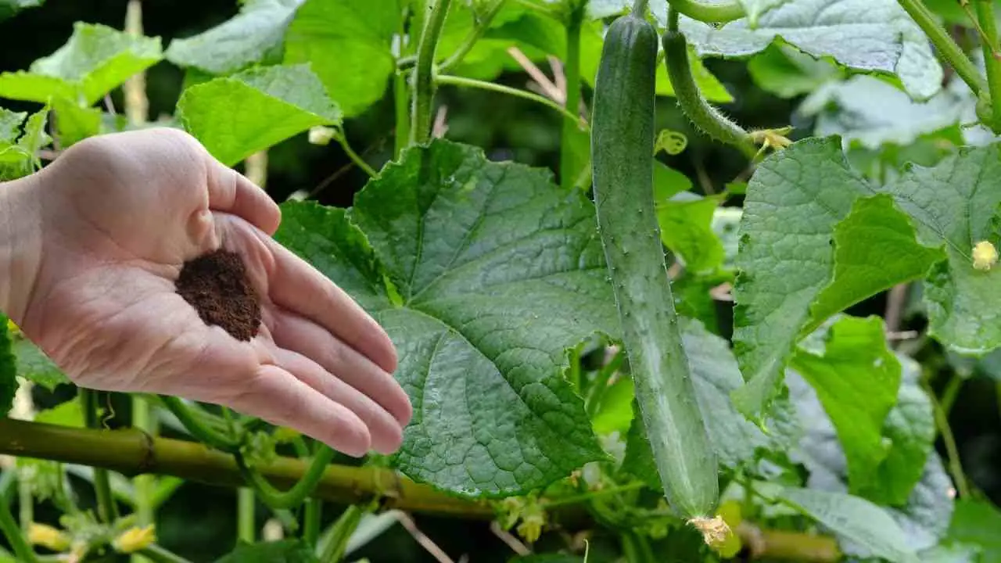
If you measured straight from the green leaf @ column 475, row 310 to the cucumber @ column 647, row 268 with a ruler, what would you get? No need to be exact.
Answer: Somewhere around 117 mm.
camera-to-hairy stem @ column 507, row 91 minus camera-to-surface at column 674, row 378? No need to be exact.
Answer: By about 202 mm.
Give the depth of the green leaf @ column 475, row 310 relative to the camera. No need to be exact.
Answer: Maybe 783 mm.
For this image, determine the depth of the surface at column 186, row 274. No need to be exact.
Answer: Maybe 743 mm.
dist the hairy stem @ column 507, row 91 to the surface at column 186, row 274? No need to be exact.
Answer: Looks like 212 mm.
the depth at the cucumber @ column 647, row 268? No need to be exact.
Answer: Somewhere near 694 mm.
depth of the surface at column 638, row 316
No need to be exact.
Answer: Roughly 683 mm from the viewpoint.
